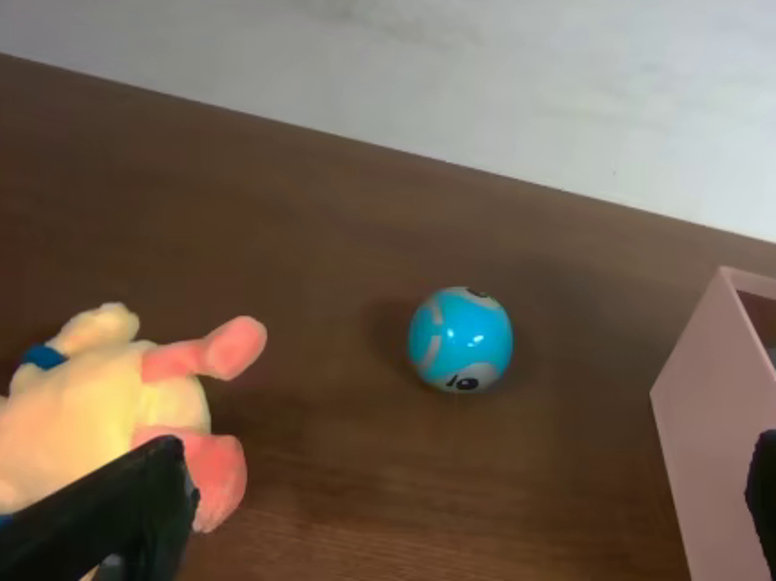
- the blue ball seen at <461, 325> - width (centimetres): 6
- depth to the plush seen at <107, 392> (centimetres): 21
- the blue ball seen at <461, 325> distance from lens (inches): 12
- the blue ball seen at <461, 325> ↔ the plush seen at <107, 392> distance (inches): 6
